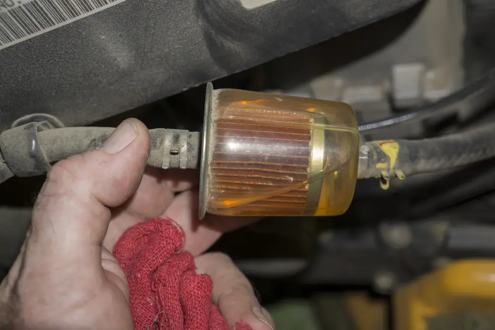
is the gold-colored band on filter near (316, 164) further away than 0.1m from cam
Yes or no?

yes

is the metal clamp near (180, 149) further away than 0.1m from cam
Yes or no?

yes

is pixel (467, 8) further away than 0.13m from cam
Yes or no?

yes

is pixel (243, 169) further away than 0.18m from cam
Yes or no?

yes

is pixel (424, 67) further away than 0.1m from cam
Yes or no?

yes

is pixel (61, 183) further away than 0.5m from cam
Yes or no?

no

